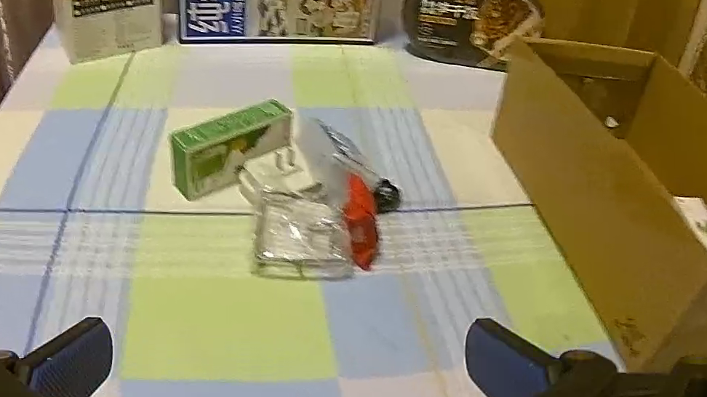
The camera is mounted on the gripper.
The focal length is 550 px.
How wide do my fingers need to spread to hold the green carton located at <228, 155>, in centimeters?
About 5.3 centimeters

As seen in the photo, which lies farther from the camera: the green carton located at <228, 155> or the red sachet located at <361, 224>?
The green carton

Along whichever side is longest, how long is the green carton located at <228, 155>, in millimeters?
About 117 millimeters

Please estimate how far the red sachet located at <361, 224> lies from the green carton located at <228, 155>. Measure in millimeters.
About 140 millimeters

